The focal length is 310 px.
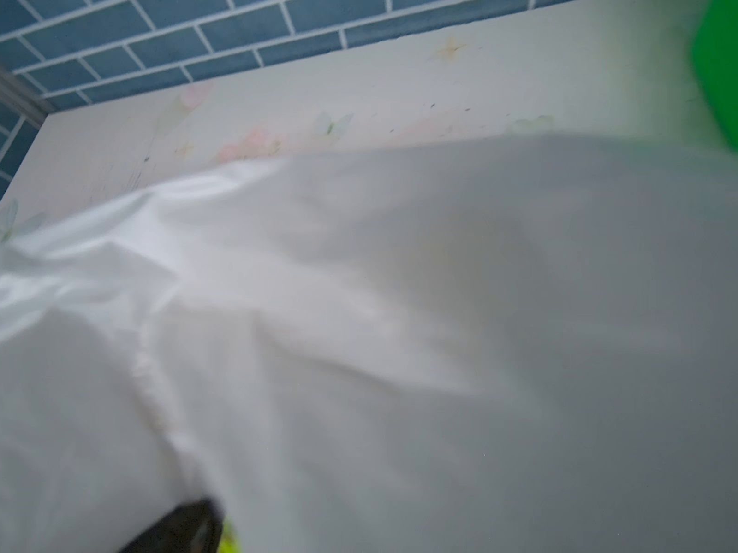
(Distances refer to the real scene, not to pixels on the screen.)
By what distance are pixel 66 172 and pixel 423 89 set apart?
50.1cm

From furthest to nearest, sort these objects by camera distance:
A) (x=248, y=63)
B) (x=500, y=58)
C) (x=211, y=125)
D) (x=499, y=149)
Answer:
(x=248, y=63) → (x=211, y=125) → (x=500, y=58) → (x=499, y=149)

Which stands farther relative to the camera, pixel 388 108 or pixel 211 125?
pixel 211 125

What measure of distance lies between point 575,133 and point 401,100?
0.162m

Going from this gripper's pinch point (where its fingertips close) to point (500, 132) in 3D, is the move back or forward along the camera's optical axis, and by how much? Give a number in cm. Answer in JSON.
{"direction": "forward", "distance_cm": 20.1}

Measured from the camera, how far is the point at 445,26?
385 millimetres

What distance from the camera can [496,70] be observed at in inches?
12.66

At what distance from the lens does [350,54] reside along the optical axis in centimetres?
37.8

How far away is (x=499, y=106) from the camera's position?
30.4 cm

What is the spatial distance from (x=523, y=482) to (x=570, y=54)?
0.345 meters

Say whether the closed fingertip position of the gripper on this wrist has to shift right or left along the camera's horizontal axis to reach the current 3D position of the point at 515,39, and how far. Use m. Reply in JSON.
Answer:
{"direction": "right", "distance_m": 0.153}

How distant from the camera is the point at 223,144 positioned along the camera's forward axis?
0.370m

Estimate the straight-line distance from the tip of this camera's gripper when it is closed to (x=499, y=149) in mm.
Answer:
276

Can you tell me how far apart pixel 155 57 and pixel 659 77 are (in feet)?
1.923

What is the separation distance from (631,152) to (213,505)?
0.337 metres

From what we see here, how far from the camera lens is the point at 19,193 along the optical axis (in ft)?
1.411

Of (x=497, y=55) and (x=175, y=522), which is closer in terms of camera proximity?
(x=175, y=522)

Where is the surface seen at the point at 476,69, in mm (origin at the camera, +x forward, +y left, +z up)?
(328, -106, 194)

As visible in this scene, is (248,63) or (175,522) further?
(248,63)

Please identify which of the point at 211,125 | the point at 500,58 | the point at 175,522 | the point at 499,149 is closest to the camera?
the point at 175,522

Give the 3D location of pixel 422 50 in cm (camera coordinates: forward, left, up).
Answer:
(35.5, -5.7, 23.1)

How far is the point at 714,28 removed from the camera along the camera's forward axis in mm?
257

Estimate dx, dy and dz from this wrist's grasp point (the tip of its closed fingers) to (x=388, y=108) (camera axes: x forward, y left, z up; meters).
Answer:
(0.242, -0.026, 0.218)

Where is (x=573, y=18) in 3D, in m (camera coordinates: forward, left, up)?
(0.326, -0.197, 0.235)

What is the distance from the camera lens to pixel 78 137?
1.473 feet

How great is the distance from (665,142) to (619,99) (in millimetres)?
51

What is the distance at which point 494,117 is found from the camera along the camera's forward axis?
0.986 feet
